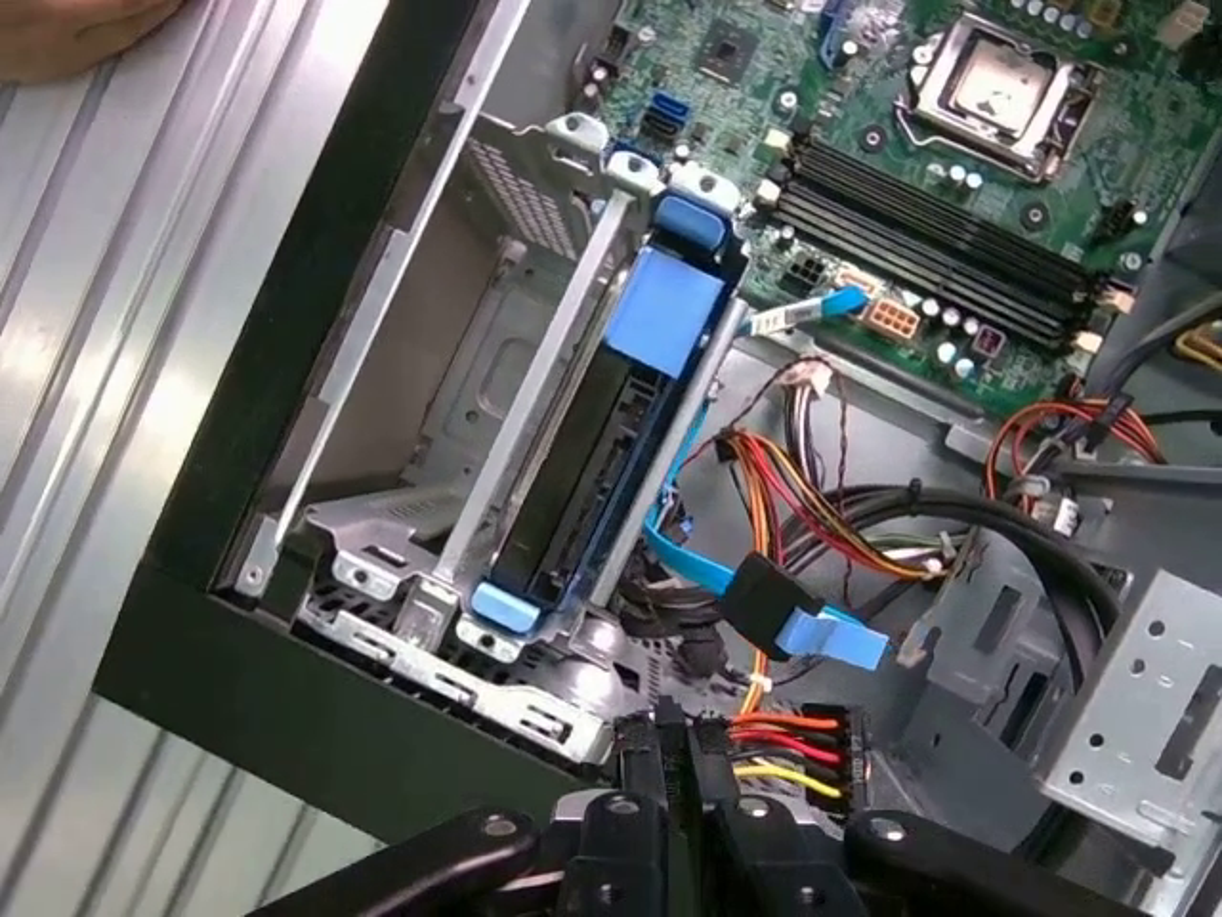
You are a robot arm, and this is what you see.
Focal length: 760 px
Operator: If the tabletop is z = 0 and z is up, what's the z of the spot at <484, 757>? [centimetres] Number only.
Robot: 17.1
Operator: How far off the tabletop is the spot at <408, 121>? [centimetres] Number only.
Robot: 17.2
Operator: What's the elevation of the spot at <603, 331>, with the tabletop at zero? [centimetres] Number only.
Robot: 15.1
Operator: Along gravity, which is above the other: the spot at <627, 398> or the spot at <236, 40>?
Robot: spot at <627, 398>
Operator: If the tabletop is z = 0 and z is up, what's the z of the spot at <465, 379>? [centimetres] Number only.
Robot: 0.0
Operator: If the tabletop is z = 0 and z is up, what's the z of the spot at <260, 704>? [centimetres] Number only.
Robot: 17.2
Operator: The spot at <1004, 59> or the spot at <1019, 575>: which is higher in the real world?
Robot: spot at <1019, 575>
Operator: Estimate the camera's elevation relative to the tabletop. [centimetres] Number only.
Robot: 34.4
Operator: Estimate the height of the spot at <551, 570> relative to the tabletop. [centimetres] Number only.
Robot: 15.1
